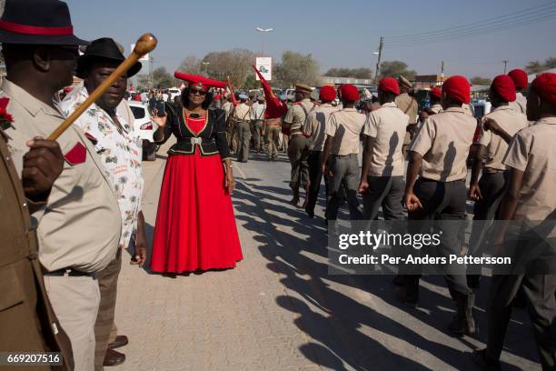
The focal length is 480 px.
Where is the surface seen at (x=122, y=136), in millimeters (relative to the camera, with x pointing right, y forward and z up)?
(-1030, 3145, 321)

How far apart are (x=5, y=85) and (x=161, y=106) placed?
23.9 m

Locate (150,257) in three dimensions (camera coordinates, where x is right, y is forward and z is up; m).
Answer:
(-1.57, 5.84, -0.89)

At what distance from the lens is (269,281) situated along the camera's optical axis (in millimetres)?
5219

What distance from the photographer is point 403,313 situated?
453 centimetres

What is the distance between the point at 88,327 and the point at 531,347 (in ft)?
11.6

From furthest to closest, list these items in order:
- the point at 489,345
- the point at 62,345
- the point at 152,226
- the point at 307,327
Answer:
the point at 152,226 → the point at 307,327 → the point at 489,345 → the point at 62,345

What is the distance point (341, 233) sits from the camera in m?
7.10

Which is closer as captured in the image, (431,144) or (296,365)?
(296,365)

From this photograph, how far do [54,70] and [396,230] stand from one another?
4.30 m

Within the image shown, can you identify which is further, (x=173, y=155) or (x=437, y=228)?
(x=173, y=155)

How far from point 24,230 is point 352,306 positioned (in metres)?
3.66

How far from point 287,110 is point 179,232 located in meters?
4.78

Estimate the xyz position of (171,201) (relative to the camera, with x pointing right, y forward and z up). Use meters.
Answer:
(-1.19, 5.31, -0.18)

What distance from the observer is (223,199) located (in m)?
5.47

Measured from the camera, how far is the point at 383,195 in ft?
18.0

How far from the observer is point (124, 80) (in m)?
3.04

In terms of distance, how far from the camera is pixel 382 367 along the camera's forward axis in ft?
11.6

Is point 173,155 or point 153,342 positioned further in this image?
point 173,155

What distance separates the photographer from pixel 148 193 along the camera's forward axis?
9984 millimetres

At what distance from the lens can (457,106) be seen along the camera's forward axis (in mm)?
4324

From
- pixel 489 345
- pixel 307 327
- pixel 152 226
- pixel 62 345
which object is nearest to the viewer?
pixel 62 345

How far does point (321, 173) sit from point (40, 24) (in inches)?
235
